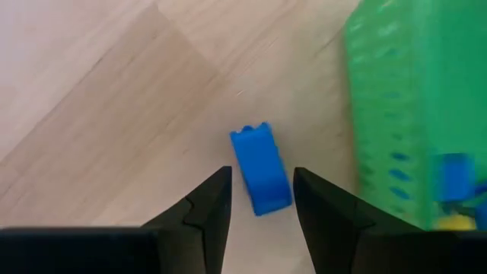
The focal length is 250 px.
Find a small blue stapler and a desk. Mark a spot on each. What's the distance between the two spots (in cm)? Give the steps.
Small blue stapler: pixel (261, 170), depth: about 10.3 cm
Desk: pixel (114, 114), depth: about 10.8 cm
Difference in the image plane: about 6.8 cm
Depth difference = 10.8 - 10.3 = 0.5 cm
Straight-line distance = sqrt(difference in the image plane^2 + depth difference^2) = sqrt(6.8^2 + 0.5^2) = 6.8 cm
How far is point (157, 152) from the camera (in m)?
0.113
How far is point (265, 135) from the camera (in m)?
0.103
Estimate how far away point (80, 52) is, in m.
0.102
